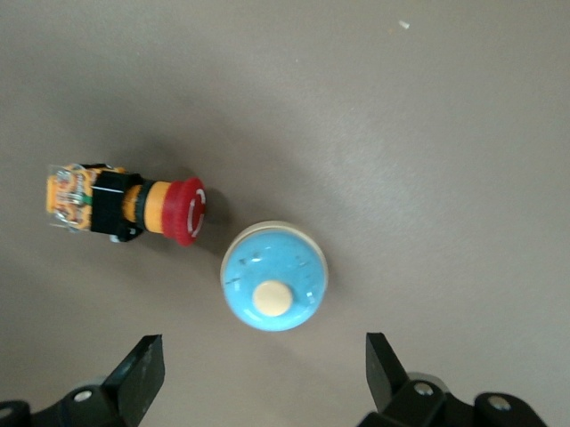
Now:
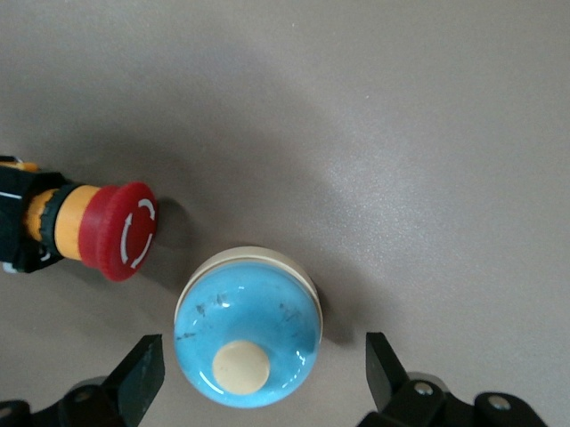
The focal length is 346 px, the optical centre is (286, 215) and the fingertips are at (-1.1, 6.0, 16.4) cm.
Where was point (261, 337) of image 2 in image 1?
[285, 278]
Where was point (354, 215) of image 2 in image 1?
[347, 195]
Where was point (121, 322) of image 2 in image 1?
[180, 276]
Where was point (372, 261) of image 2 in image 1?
[362, 227]
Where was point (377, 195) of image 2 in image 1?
[363, 179]
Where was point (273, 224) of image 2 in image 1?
[288, 204]
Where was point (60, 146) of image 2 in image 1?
[135, 154]
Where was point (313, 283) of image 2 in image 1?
[319, 244]
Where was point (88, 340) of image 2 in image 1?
[158, 292]
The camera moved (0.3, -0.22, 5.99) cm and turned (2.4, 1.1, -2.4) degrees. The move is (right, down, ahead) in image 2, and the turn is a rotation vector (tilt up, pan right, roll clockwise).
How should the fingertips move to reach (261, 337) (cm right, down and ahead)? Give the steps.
In image 1: (285, 278)
Lens distortion: small
Without the rotation = (285, 278) rotated by (-2.4, -1.1, 2.4) degrees = (275, 293)
Parallax in y = 293 − 337 = -44 px
Pixels from centre = 293 − 215 = 78 px
Depth = (focal length × move down − pixels from centre × move ahead) / parallax = (346 × (-0.22) − 78 × 5.99) / (-44) = (-76.12 − 467.22) / (-44) = -543.34 / (-44) = 12.3 cm
Right of the camera = (x − centre x) × depth / focal length = (261 − 286) × 12.3 / 346 = -0.9 cm
Down from the camera = (y − centre y) × depth / focal length = (337 − 215) × 12.3 / 346 = 4.3 cm
Offset = (right, down, depth) − fingertips = (-0.9, 4.3, 12.3) − (-1.1, 6.0, 16.4) = (0.2, -1.7, -4.1) cm
If I closed now, would that point be between the fingertips? no
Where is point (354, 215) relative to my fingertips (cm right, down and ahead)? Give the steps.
In image 1: (347, 195)
Lens distortion: small, but there's too little parallax to triangulate reliably
Depth by eye ≈ 15.4 cm
Right of the camera = (x − centre x) × depth / focal length = (354 − 286) × 15.4 / 346 = 3.0 cm
Down from the camera = (y − centre y) × depth / focal length = (215 − 215) × 15.4 / 346 = 0.0 cm
Offset = (right, down, depth) − fingertips = (3.0, 0.0, 15.4) − (-1.1, 6.0, 16.4) = (4.1, -6.0, -1.0) cm
If I closed now, would that point be between the fingertips? no
